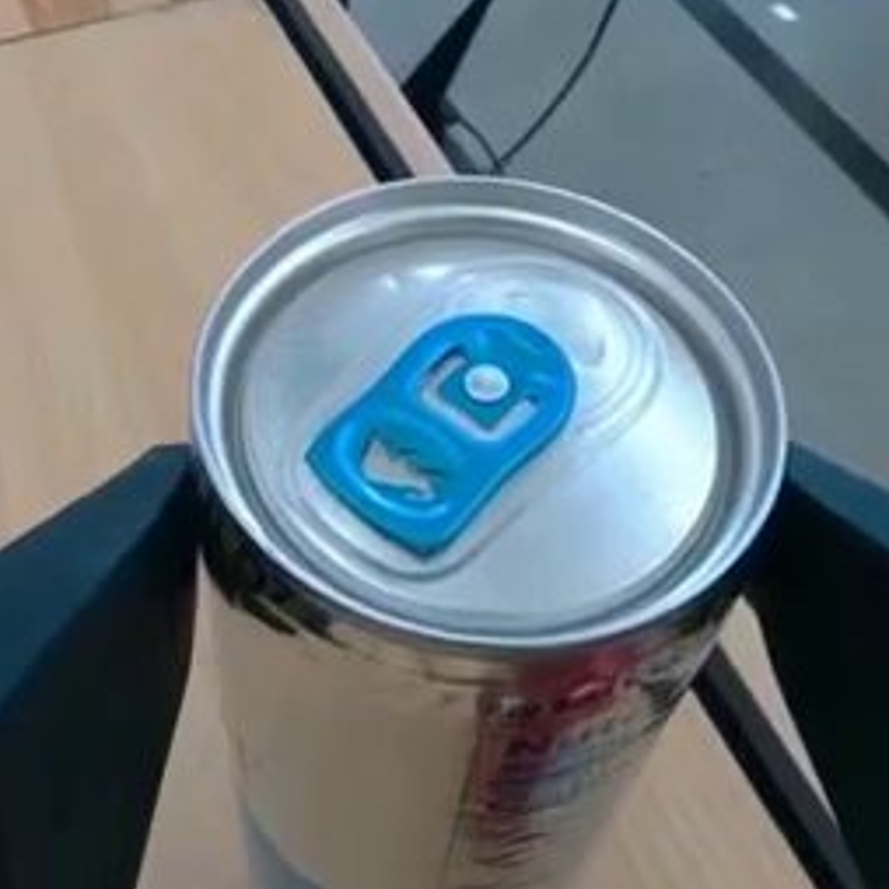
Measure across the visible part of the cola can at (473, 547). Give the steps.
Real size ≈ 4.5 cm
Opposite edges: (204, 547), (750, 547)
Size in pixels = 750 − 204 = 546 px
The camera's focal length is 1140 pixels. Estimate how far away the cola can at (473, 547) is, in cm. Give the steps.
Depth = focal length × real size / size in pixels = 1140 × 4.5 / 546 = 9.4 cm
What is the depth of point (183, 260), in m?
0.29
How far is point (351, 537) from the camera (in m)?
0.09
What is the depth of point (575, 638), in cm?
8.6
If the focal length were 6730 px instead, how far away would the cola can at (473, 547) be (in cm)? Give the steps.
Depth = focal length × real size / size in pixels = 6730 × 4.5 / 546 = 55.5 cm
